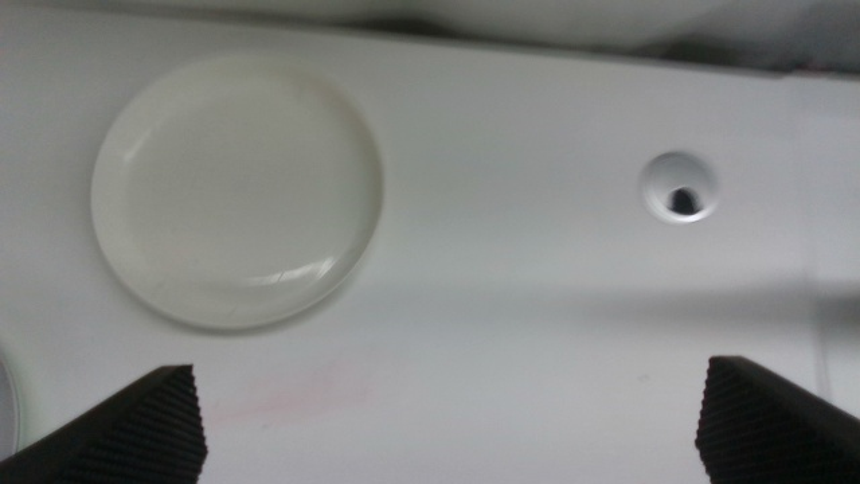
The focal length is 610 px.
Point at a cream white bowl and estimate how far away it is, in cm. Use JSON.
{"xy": [239, 188], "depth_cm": 41.7}
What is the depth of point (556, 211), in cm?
43.9
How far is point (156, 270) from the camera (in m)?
0.395
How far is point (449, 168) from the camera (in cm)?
43.9
